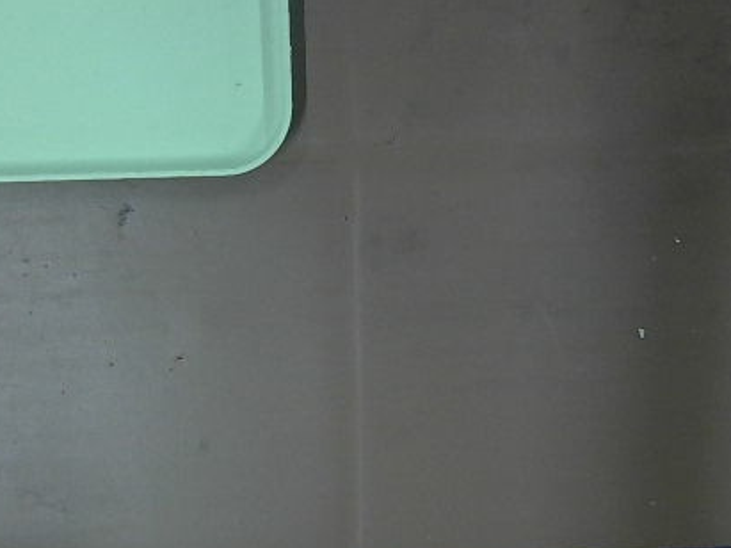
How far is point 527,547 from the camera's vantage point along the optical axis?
47.2 centimetres

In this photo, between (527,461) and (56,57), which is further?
(527,461)

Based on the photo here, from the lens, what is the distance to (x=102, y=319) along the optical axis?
1.411 feet

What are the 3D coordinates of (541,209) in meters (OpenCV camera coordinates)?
(0.091, -0.034, 0.439)

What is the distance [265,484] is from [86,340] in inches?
4.96

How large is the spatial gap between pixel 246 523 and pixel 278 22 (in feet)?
0.884

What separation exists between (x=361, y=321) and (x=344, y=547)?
0.434 ft

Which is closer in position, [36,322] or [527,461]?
[36,322]

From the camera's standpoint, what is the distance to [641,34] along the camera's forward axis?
42.8cm

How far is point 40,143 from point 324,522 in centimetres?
25.4

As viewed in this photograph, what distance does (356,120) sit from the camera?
1.390ft

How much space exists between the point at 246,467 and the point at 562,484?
178 millimetres

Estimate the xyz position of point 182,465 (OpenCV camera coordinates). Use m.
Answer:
(-0.101, 0.106, 0.447)

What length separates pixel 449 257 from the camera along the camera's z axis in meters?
0.439

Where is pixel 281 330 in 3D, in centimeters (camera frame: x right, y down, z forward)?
(-4.5, 3.0, 43.9)

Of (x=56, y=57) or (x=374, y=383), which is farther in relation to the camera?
(x=374, y=383)

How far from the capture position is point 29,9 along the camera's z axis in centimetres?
40.0

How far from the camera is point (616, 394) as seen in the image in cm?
46.0

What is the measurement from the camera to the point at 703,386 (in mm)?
463

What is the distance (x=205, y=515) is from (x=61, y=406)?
100 mm

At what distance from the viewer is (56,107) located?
40.9cm
